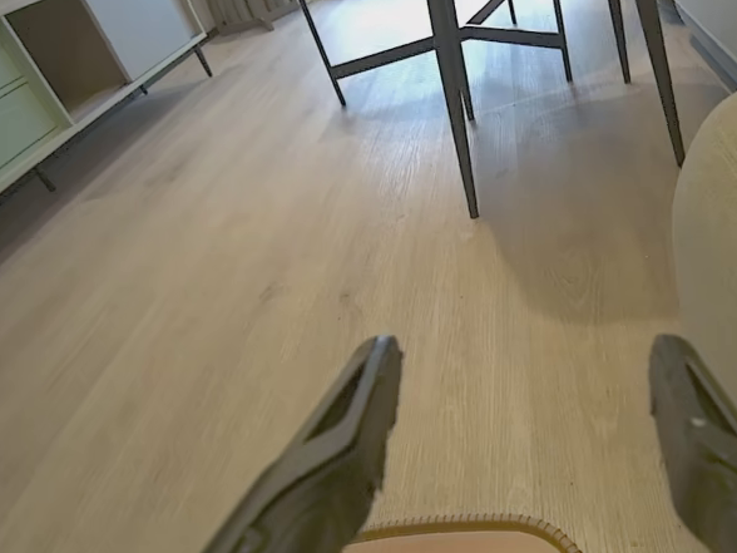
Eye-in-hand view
How far is the surface at (128, 552) from me, looking through this camera?
A. 174 cm
B. 81 cm

B

How far is the surface at (196, 73) from me, looking through this camera?
A. 299 cm
B. 91 cm
C. 135 cm
D. 201 cm

A

How far is the surface at (406, 99) from me, looking through this camera?
A. 95 cm
B. 176 cm

B

How far is the surface at (617, 166) from me, looking through this camera?
A. 29 cm
B. 203 cm
C. 56 cm
D. 106 cm

D

How far is the surface at (448, 266) from me, looking through this camera?
A. 102 cm
B. 58 cm

A

How far is the surface at (238, 18) from me, looking through this camera?
A. 330 cm
B. 563 cm

A

